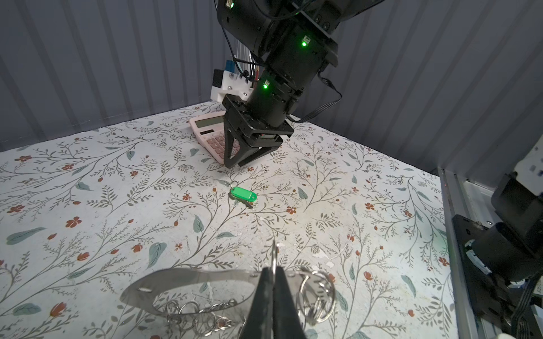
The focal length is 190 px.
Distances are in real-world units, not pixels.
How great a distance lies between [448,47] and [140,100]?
0.770m

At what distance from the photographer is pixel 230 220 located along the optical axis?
300 mm

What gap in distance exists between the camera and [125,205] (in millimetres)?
292

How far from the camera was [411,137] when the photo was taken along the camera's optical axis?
1.807 ft

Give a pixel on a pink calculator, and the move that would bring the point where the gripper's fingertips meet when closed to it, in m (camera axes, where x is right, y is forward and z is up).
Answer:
(206, 129), offset (-0.155, 0.358, 0.139)

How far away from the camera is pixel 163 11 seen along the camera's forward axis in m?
0.473

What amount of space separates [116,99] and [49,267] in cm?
38.8

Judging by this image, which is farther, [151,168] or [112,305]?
[151,168]

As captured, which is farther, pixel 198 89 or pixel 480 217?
pixel 198 89

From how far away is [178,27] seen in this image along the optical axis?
0.516 meters

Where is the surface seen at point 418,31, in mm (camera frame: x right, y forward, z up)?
(352, 456, 309)

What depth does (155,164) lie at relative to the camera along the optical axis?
374 mm

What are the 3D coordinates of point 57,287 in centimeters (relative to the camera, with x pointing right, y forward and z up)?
(-22.9, 20.3, -11.7)

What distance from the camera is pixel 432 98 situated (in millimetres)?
490

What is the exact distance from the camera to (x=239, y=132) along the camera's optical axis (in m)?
0.255

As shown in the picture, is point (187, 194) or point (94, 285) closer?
point (94, 285)

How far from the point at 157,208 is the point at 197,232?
7.9 cm

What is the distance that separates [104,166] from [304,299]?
0.394 metres

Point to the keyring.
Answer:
[188,279]
